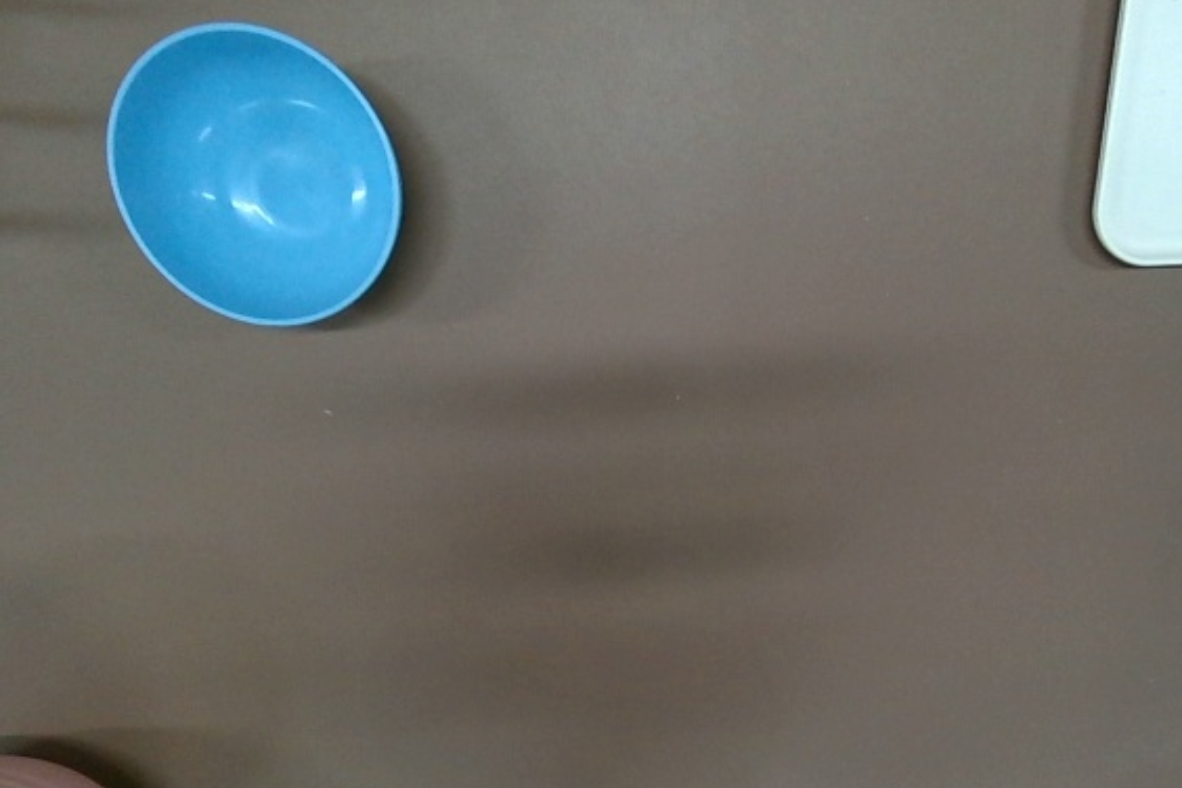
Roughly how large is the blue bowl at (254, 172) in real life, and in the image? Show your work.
Physical size ≈ 13.3 cm
Opposite edges: (151, 258), (356, 88)
Apparent size = √((356 − 151)² + (258 − 88)²) = 266 px
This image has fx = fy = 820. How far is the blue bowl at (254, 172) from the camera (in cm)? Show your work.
Depth = focal length × physical size ÷ apparent size = 820 × 13.3 ÷ 266 = 41.0 cm
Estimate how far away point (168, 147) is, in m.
0.396
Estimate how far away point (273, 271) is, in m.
0.430
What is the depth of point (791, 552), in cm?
51.8
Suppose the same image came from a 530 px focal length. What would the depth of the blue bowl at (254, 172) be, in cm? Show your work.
Depth = focal length × physical size ÷ apparent size = 530 × 13.3 ÷ 266 = 26.5 cm
